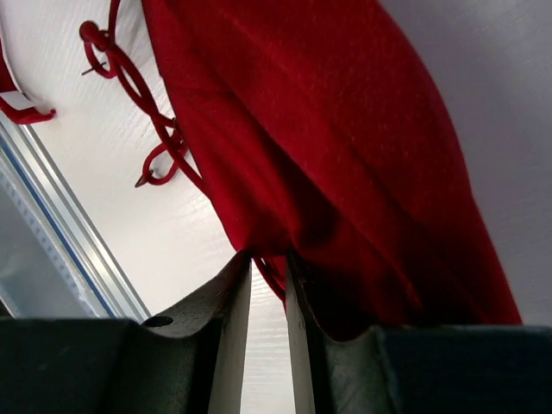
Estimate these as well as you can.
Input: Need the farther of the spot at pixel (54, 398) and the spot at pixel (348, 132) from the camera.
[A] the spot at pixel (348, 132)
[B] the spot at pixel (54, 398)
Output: [A]
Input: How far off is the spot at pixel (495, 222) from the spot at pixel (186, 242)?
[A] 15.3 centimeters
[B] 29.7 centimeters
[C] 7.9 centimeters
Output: [A]
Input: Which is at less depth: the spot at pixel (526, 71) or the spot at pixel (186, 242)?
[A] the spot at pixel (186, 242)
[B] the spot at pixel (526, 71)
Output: [B]
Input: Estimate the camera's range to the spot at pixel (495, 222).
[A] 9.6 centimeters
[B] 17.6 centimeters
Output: [A]
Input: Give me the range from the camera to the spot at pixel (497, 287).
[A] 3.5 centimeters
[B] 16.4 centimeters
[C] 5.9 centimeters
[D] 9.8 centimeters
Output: [D]
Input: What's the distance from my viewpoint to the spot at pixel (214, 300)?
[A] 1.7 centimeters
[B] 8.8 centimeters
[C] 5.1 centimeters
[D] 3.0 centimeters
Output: [B]
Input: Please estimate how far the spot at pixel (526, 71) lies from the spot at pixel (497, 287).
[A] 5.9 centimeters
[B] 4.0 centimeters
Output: [A]
